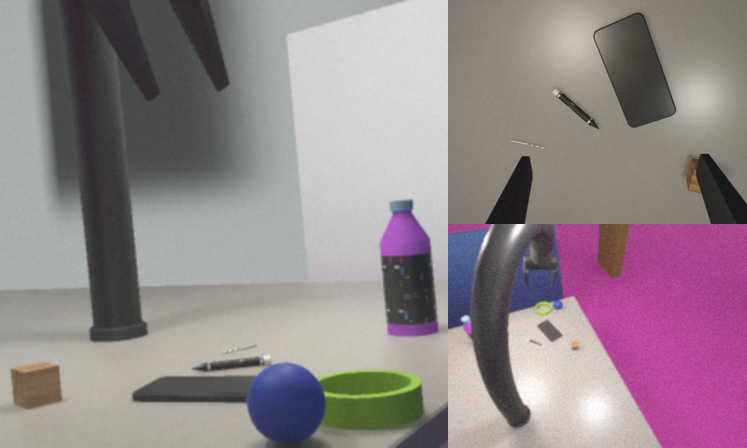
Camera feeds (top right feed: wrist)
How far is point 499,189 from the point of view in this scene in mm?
552

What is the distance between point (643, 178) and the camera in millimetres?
498

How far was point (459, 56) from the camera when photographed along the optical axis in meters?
0.484

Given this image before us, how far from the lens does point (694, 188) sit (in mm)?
450

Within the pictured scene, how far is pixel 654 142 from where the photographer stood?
0.476 metres

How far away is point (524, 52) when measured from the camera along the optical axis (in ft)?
1.528
